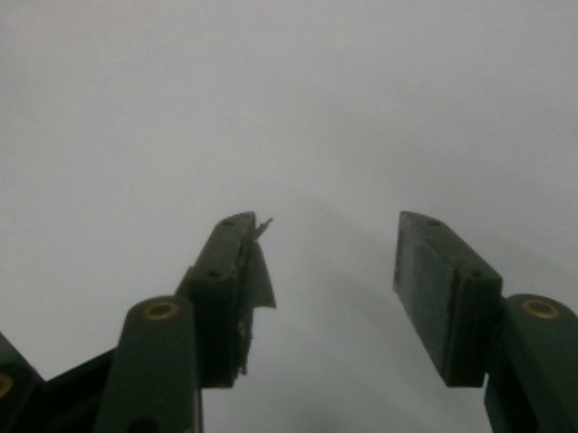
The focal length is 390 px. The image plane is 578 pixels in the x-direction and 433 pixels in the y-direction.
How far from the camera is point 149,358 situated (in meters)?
0.059

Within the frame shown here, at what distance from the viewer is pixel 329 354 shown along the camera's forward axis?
14.6 centimetres

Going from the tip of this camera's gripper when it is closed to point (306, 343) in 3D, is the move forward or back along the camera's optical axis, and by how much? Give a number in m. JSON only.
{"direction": "forward", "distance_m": 0.036}

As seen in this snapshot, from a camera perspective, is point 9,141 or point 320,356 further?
point 9,141

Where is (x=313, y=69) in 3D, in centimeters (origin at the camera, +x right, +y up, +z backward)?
(1.2, 7.0, -18.7)

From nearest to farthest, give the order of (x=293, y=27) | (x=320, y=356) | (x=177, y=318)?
(x=177, y=318)
(x=320, y=356)
(x=293, y=27)

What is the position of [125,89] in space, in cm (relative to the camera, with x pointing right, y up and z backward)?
(-8.4, 6.6, -20.2)

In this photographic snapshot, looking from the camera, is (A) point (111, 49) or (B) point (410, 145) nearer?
(B) point (410, 145)

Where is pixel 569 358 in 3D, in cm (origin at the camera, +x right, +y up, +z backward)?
(4.2, -2.1, -5.8)

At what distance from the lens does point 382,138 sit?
0.556 ft

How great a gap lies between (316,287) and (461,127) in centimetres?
9.1

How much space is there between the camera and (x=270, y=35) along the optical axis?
19.9 centimetres

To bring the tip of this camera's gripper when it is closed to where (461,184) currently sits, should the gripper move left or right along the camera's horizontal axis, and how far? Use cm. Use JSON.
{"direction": "right", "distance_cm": 6.0}

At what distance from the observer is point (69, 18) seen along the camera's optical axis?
0.227m

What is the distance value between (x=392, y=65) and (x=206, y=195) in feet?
0.341

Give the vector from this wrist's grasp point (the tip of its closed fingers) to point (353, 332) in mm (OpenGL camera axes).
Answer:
(14, -37, -35)

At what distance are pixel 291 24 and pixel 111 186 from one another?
0.120 meters

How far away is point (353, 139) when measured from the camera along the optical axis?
172 millimetres

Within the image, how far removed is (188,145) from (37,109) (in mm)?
92

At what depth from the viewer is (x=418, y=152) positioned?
16.5 centimetres

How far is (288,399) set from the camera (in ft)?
0.474

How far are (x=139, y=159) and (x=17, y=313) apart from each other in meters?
0.085

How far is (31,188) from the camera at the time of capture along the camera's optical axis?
0.191 m

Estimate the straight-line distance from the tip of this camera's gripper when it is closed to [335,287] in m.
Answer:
0.047

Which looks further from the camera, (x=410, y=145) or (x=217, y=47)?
(x=217, y=47)

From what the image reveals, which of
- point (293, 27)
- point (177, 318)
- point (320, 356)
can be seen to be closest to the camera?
point (177, 318)

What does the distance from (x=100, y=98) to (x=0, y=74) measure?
6.9 cm
